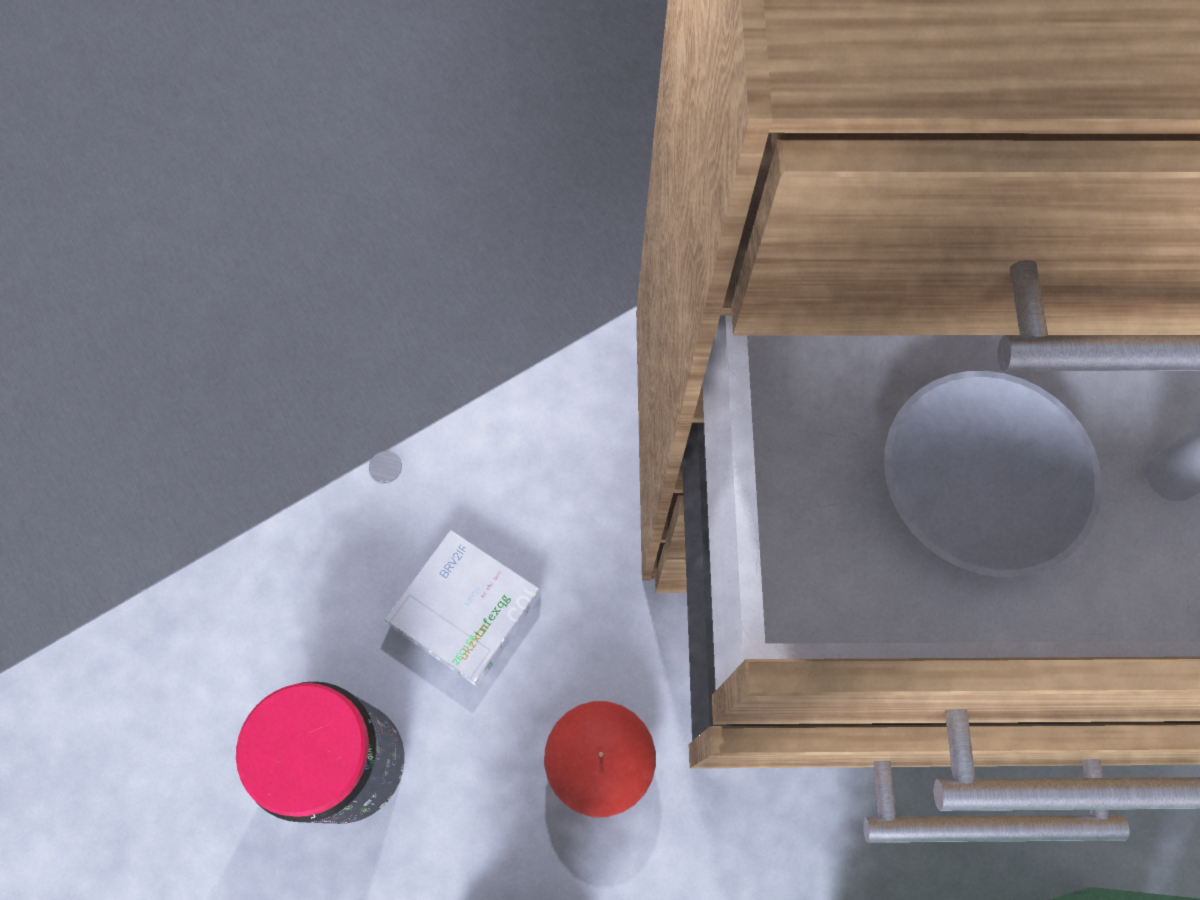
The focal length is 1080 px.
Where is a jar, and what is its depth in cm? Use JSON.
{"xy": [319, 755], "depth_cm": 63.5}
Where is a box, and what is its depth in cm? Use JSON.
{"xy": [463, 607], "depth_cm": 77.5}
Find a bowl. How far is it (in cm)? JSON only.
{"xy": [993, 473], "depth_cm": 48.0}
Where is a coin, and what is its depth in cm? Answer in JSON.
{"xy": [385, 466], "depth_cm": 83.6}
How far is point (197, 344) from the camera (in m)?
1.624
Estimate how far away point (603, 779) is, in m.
0.697
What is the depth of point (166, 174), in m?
1.723
